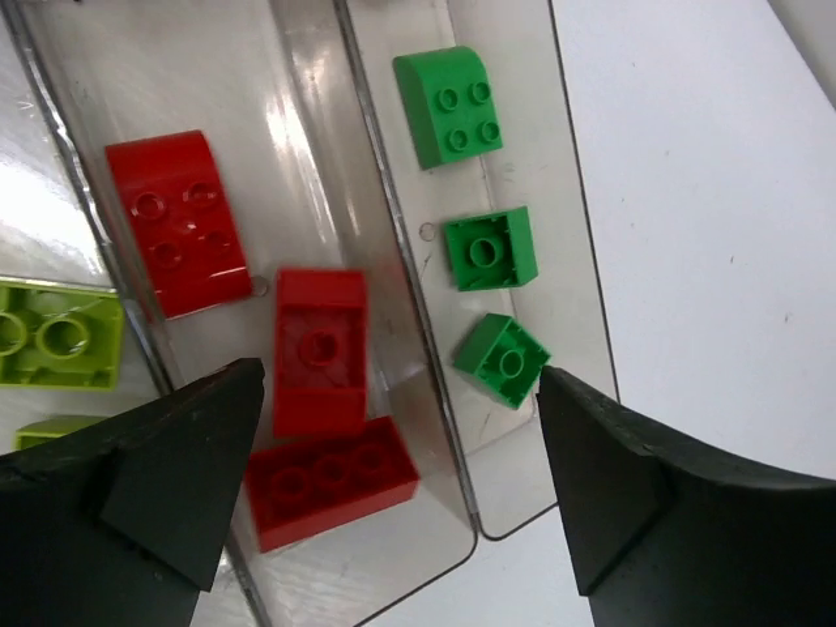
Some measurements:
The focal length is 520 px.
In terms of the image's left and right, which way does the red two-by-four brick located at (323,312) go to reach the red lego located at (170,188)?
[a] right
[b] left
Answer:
[b]
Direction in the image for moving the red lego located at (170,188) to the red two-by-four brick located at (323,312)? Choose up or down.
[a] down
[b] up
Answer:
[a]
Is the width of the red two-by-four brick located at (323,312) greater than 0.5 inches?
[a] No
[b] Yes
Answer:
[b]
